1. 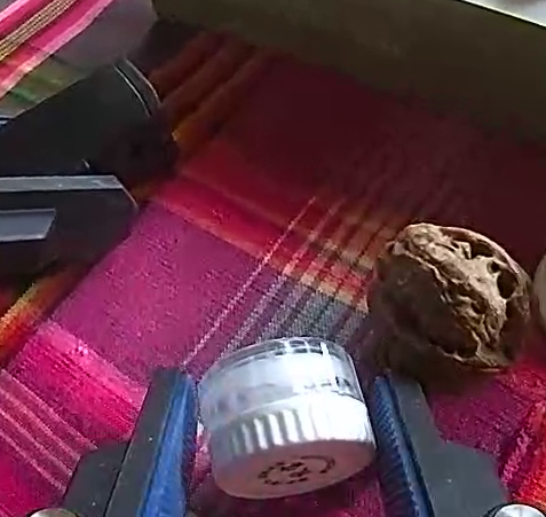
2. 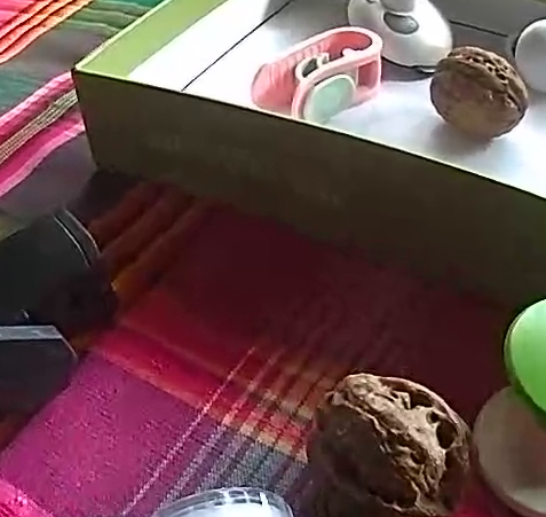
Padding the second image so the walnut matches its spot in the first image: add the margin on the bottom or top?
Bottom
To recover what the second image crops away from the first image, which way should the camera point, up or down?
Down
